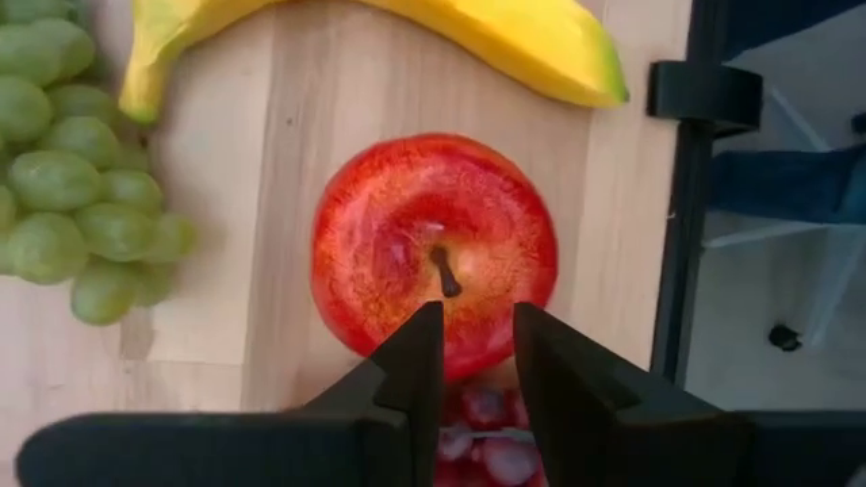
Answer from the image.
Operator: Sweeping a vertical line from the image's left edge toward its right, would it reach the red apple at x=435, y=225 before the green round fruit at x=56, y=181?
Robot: No
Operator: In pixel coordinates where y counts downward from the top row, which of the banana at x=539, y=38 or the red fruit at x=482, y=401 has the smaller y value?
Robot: The banana
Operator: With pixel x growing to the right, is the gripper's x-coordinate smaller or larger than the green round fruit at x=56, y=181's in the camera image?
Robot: Larger
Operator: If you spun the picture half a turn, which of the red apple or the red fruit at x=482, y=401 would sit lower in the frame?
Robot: The red apple
